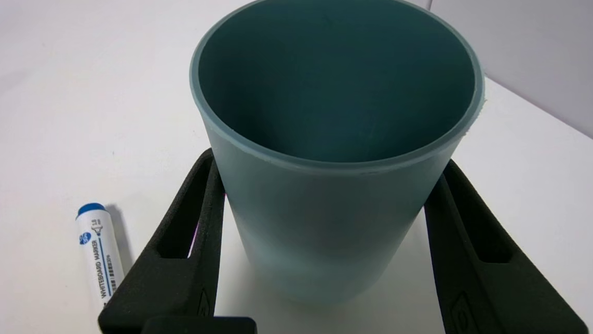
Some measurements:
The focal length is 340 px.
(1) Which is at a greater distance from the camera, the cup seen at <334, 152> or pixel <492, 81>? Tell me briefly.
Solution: The farther one is pixel <492, 81>.
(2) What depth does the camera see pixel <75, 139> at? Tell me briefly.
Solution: It's about 0.232 m away.
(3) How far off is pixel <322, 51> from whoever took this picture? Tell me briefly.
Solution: 0.121 m, roughly.
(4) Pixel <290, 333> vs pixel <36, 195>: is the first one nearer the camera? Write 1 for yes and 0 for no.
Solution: 1
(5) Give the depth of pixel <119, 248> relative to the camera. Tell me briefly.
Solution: 0.178 m, roughly.
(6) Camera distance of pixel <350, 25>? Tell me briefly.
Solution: Looks like 0.113 m.
